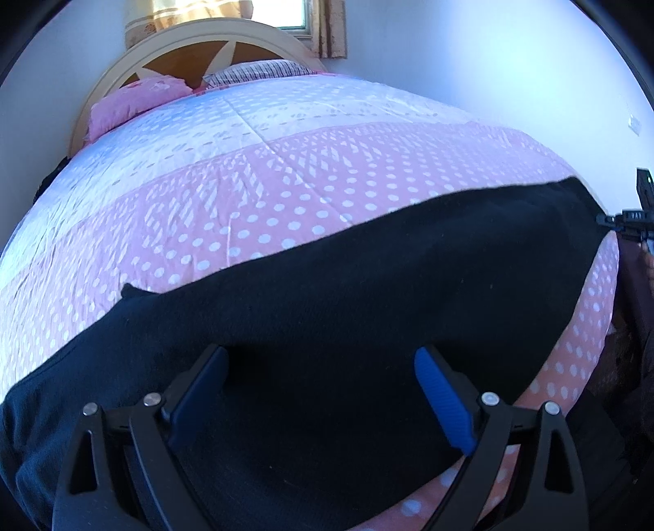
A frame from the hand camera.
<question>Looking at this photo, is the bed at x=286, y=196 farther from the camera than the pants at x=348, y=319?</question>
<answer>Yes</answer>
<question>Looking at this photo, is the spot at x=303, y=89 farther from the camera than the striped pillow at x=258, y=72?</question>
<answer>No</answer>
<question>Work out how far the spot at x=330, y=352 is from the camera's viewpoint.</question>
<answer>Estimated at 10.9 centimetres.</answer>
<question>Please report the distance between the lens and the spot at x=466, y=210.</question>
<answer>Close to 16.5 centimetres.</answer>
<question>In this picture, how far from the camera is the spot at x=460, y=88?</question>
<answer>About 110.3 centimetres from the camera.</answer>
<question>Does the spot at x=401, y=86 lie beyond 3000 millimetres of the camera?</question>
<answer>No</answer>
